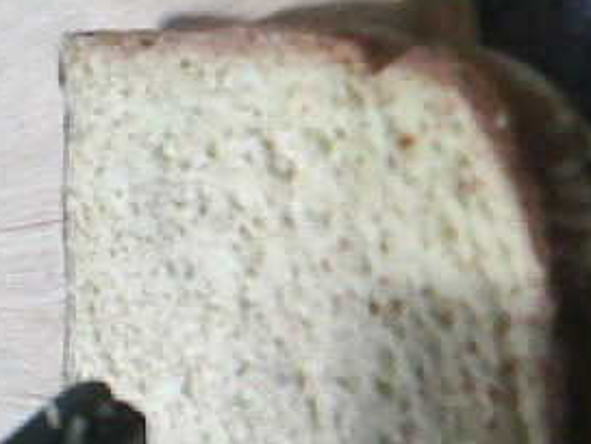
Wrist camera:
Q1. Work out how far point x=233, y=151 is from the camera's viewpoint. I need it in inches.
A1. I'd estimate 6.7 inches.

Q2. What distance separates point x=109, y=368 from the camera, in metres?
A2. I'd say 0.214 metres.

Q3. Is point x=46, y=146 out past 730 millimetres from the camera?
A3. no

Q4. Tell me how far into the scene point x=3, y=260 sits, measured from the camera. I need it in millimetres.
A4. Maybe 323 millimetres.

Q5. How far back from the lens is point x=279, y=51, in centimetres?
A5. The camera is 15.8 centimetres from point x=279, y=51.

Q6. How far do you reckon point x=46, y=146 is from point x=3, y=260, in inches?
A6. About 1.8 inches, straight-line.

